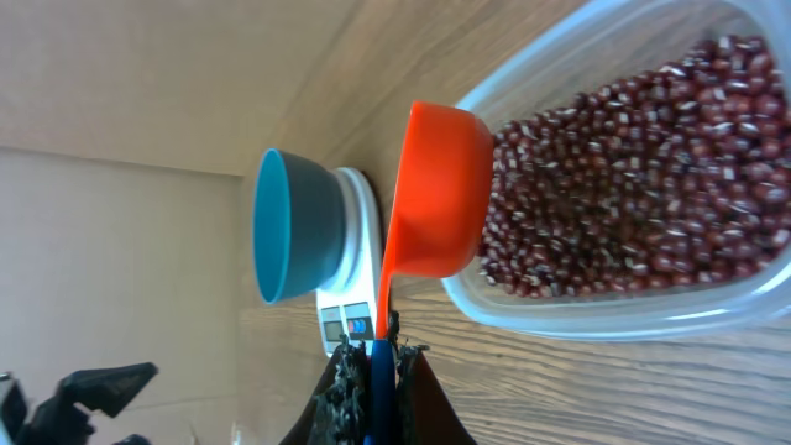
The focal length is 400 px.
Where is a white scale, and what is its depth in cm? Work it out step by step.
Position in the image: (347, 296)
Edges: (344, 333), (357, 171)
Apparent size = sqrt((357 - 344)^2 + (333 - 171)^2) = 163 px
Real size ≈ 18.2 cm
Depth = focal length * real size / apparent size = 400 * 18.2 / 163 = 44.7 cm
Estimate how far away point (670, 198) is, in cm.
15.1
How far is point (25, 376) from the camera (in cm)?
89.0
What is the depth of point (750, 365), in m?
0.161
